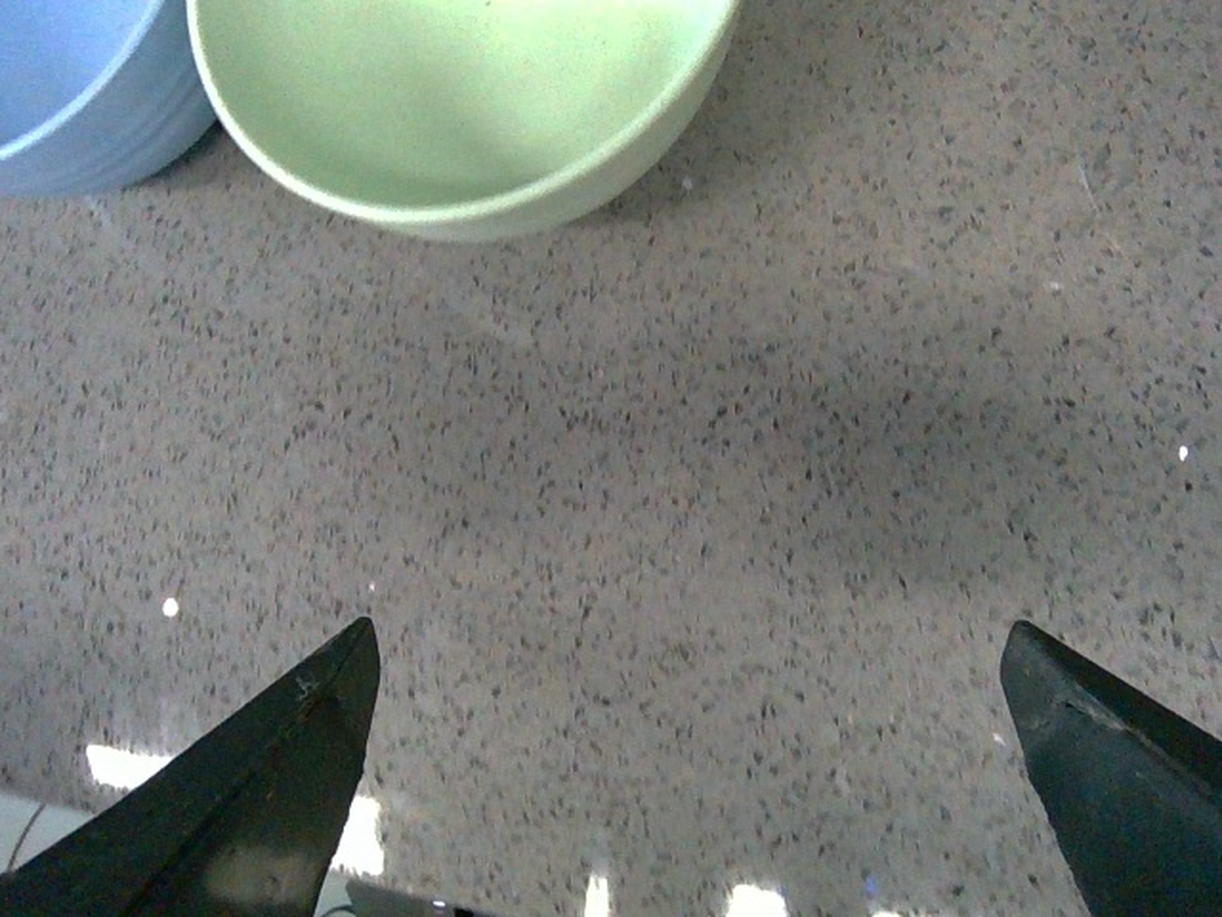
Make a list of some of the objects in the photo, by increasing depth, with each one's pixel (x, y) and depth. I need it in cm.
1. light blue bowl: [96, 94], 18.3 cm
2. light green bowl: [434, 119], 22.3 cm

